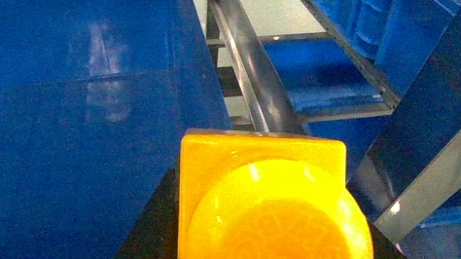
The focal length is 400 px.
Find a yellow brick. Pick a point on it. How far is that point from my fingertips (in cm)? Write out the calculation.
Where the fingertips would meet: pixel (240, 184), depth ~ 10.0 cm
Yellow brick: pixel (269, 229), depth ~ 6.1 cm
Ahead = object depth - fingertip depth = 6.1 - 10.0 = -3.9 cm
Right of the fingertips ~ 0.1 cm
Down from the fingertips ~ -0.2 cm
Straight-line distance = sqrt(ahead**2 + right**2 + down**2) = sqrt((-3.9)**2 + 0.1**2 + (-0.2)**2) = 3.9 cm
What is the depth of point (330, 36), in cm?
83.0
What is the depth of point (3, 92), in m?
0.550
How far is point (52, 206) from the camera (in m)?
0.417
